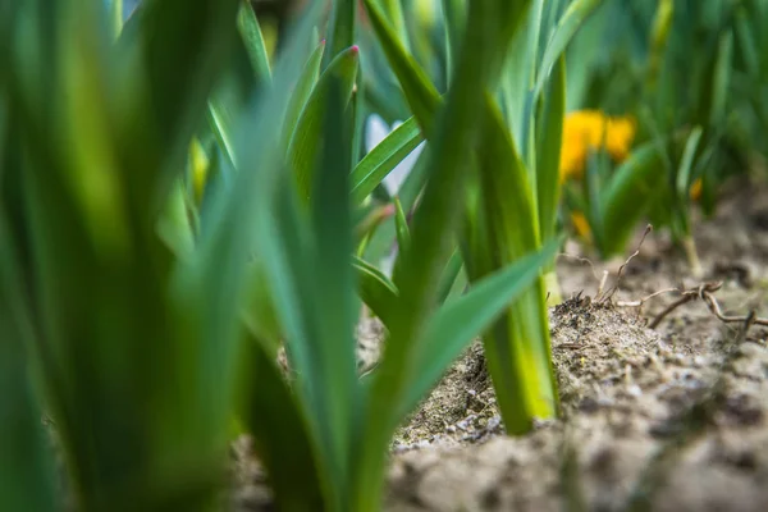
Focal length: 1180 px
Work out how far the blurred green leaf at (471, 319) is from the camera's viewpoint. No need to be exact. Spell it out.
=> Thirty-nine centimetres
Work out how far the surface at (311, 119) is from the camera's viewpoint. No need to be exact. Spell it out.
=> Forty-nine centimetres
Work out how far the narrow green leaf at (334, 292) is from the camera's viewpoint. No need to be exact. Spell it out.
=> Thirty-six centimetres
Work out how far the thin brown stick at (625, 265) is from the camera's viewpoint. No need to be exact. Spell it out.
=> Fifty-seven centimetres
